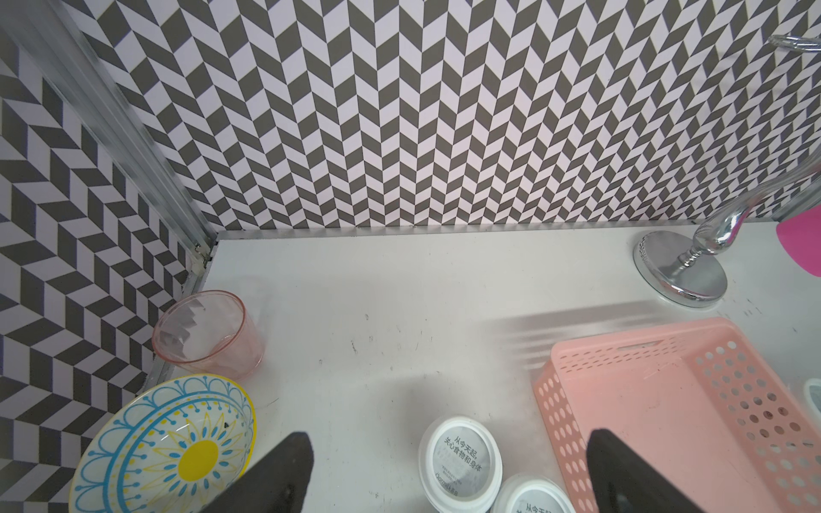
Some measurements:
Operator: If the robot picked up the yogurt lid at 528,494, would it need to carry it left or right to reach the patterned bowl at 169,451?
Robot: left
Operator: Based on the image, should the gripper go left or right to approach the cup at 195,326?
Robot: left
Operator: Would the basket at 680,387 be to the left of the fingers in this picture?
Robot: nope
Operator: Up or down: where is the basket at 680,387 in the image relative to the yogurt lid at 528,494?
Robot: up
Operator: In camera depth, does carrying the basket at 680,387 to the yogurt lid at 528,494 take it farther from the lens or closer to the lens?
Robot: closer
